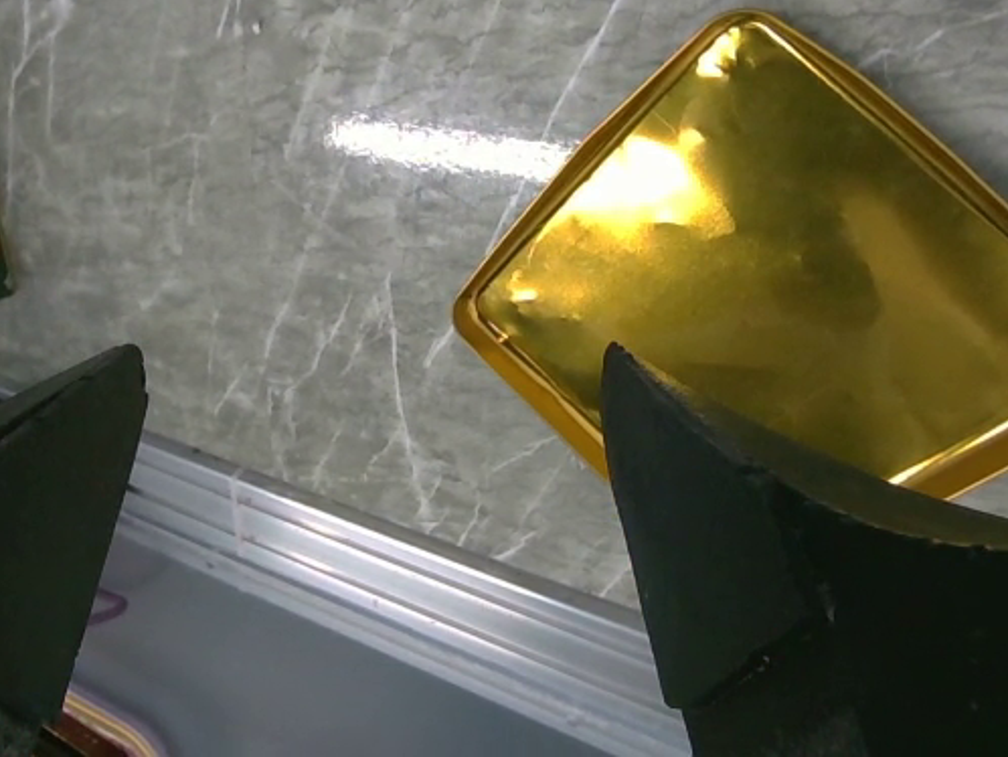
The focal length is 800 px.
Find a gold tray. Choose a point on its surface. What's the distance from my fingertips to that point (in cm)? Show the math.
Where the fingertips would meet: pixel (367, 366), depth ≈ 14.9 cm
Gold tray: pixel (760, 229), depth ≈ 28.6 cm
Forward = object depth - fingertip depth = 28.6 - 14.9 = 13.7 cm
Right of the fingertips ≈ 13.7 cm
Down from the fingertips ≈ -3.2 cm
Total distance = √(forward² + right² + down²) = √(13.7² + 13.7² + (-3.2)²) = 19.6 cm
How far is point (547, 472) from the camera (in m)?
0.37
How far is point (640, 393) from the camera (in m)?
0.12
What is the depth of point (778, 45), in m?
0.26
